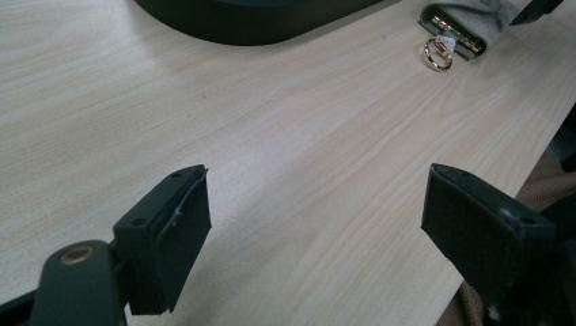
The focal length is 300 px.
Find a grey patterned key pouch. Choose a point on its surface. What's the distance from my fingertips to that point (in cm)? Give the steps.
Where the fingertips would meet: at (313, 182), depth ≈ 11.4 cm
Grey patterned key pouch: at (470, 21), depth ≈ 24.7 cm
Forward = object depth - fingertip depth = 24.7 - 11.4 = 13.3 cm
Right of the fingertips ≈ 14.5 cm
Down from the fingertips ≈ -12.8 cm
Straight-line distance = √(forward² + right² + down²) = √(13.3² + 14.5² + (-12.8)²) = 23.5 cm
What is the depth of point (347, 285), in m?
0.139
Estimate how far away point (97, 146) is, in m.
0.140
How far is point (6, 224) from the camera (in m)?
0.116
